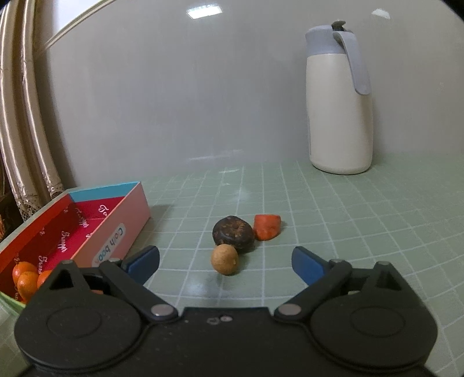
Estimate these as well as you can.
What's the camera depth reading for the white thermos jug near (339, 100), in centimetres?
28 cm
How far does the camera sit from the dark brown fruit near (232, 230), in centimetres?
21 cm
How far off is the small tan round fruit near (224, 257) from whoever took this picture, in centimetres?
18 cm
